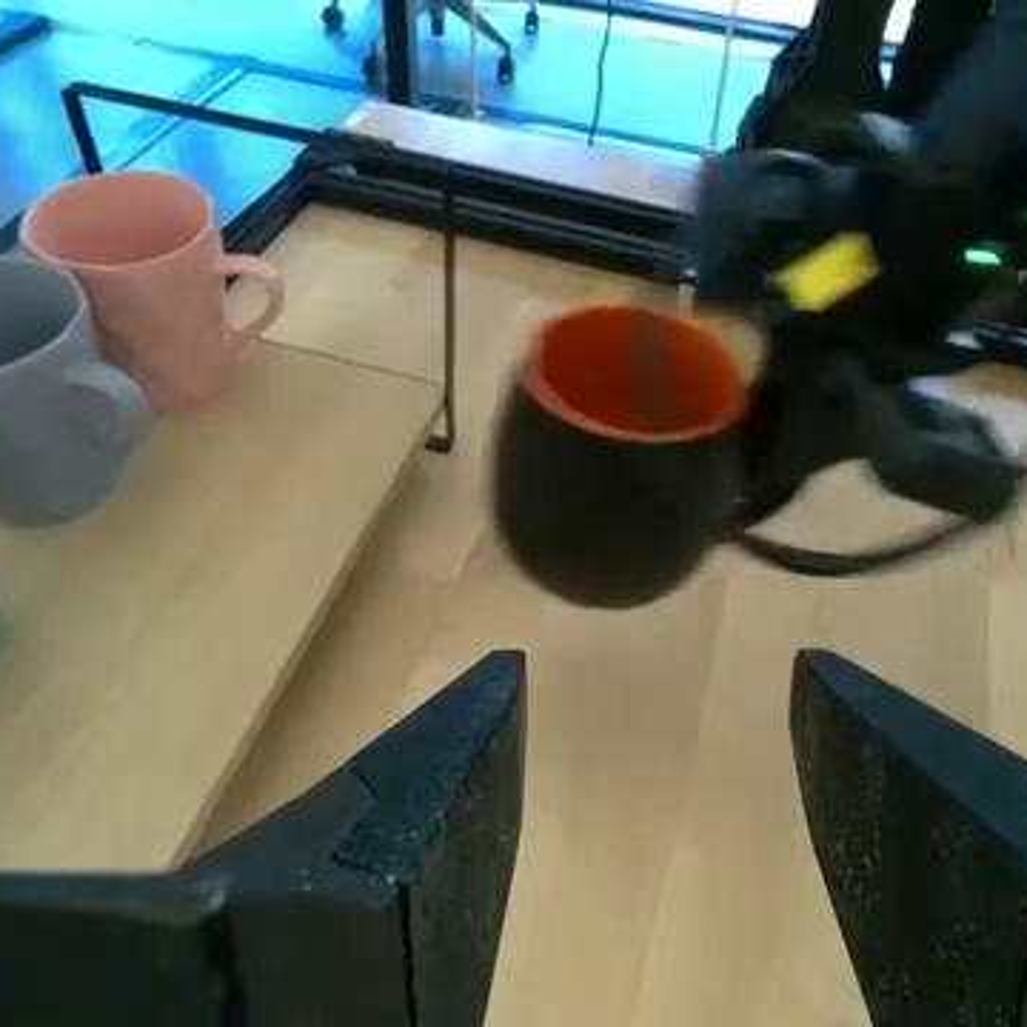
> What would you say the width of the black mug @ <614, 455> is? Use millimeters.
approx. 94 millimeters
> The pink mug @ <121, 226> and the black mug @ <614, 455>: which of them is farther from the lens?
the pink mug
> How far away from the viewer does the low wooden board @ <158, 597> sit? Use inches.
approx. 16.8 inches
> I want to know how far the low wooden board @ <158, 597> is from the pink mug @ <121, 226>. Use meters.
approx. 0.197 meters
